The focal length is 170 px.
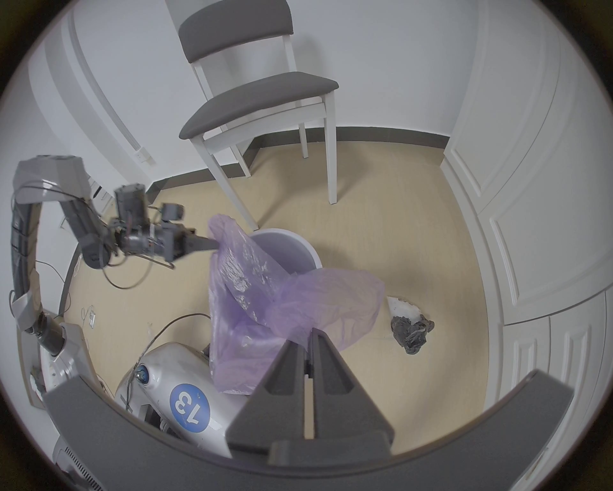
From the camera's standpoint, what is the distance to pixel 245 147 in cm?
79.6

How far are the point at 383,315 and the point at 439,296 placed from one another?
209 mm

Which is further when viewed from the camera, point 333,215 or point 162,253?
point 333,215

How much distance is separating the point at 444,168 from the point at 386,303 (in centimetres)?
75.7

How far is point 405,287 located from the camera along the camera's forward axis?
47.0 cm

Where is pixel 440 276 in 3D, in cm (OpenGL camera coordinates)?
(45.4, -10.3, -46.2)

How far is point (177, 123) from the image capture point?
545 millimetres

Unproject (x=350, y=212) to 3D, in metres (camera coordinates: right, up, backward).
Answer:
(0.174, 0.132, -0.629)

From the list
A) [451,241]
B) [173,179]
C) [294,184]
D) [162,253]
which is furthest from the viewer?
[173,179]

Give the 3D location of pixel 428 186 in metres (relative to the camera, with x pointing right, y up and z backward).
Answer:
(0.570, 0.274, -0.635)

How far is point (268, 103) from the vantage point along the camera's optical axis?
277 mm

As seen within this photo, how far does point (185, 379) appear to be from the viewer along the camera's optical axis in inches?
7.83

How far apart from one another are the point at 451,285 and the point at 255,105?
755mm

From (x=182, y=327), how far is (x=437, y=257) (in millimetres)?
982

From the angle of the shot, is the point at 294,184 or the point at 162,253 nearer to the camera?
the point at 162,253

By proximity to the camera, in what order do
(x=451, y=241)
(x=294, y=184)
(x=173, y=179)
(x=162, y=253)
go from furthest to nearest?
(x=173, y=179) > (x=294, y=184) > (x=451, y=241) > (x=162, y=253)

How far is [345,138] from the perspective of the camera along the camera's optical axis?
0.853 metres

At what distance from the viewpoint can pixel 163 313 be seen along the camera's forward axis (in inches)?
21.35

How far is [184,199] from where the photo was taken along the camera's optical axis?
0.860 meters

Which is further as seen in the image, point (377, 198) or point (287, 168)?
point (287, 168)

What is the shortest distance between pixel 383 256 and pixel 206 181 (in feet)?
3.434

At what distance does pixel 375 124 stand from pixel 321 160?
1.261 feet

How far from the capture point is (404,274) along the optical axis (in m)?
0.490
